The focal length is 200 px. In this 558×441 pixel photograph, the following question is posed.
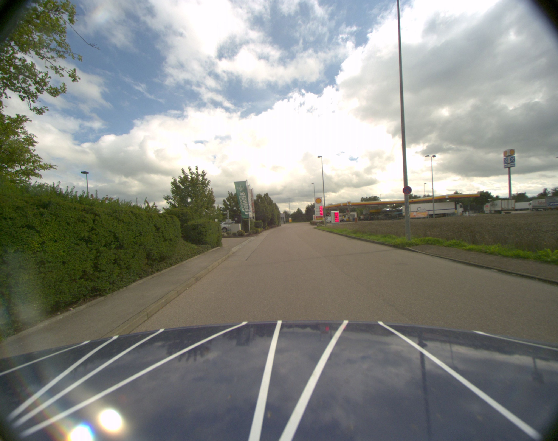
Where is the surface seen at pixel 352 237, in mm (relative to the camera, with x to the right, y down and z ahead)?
(5751, 1162, 15576)

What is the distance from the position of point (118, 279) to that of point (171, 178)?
19.0m

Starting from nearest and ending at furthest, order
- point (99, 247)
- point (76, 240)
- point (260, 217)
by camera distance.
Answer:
point (76, 240), point (99, 247), point (260, 217)

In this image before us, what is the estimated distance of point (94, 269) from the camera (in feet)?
11.6

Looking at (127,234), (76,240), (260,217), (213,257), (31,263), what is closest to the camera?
(31,263)

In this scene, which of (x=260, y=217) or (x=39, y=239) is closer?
(x=39, y=239)

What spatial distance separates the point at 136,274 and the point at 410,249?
33.9 ft

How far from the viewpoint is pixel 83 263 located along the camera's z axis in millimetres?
3330

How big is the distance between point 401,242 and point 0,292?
11.9 metres

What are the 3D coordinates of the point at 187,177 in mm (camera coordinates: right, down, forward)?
(-9499, -4639, 20121)

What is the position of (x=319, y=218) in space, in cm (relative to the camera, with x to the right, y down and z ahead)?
(1028, -121, 5071)

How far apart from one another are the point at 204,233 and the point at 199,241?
43cm

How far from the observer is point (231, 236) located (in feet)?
72.2

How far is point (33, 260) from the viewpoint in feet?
8.64

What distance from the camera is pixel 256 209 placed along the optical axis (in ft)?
106

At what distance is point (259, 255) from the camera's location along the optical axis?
9.53 m

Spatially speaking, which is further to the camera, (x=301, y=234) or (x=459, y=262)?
(x=301, y=234)

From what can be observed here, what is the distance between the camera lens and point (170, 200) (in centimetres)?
2053

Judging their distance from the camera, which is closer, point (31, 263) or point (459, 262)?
point (31, 263)

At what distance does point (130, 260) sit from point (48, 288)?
1627mm

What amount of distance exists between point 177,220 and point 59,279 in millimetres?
7558

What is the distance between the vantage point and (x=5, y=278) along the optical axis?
2.33 meters

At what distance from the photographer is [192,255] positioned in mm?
7881
